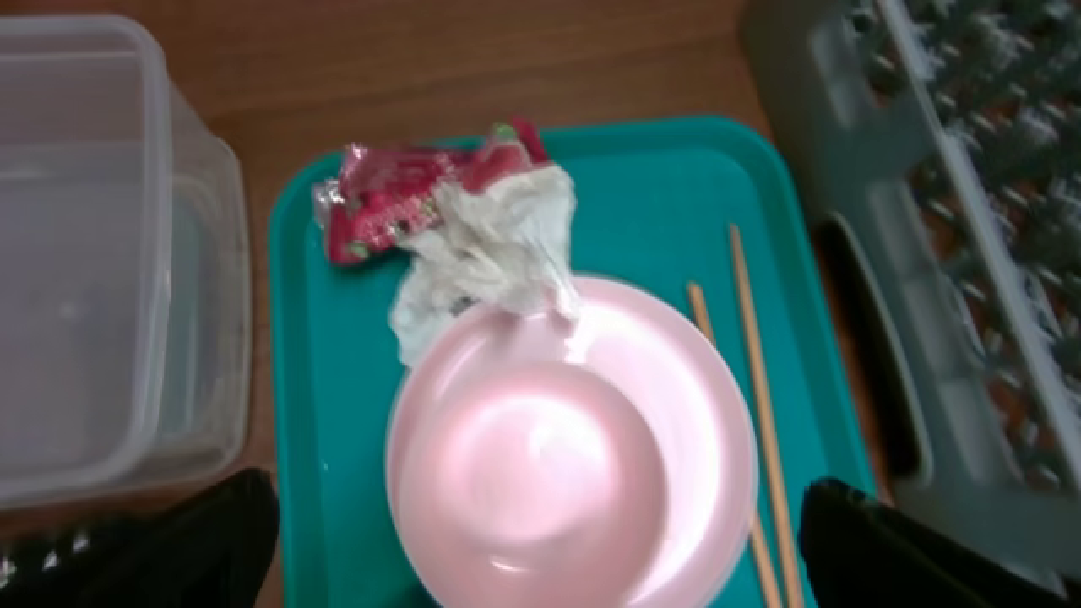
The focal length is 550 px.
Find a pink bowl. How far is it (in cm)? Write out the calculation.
Pixel: (531, 514)
Endpoints: (401, 485), (664, 485)
Apparent size = 664 − 401 = 263 px
Real size ≈ 12.6 cm
Distance from the camera = focal length × real size / apparent size = 550 × 12.6 / 263 = 26.3 cm
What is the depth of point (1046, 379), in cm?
22.3
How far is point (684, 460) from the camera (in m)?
0.290
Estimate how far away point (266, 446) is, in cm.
28.6
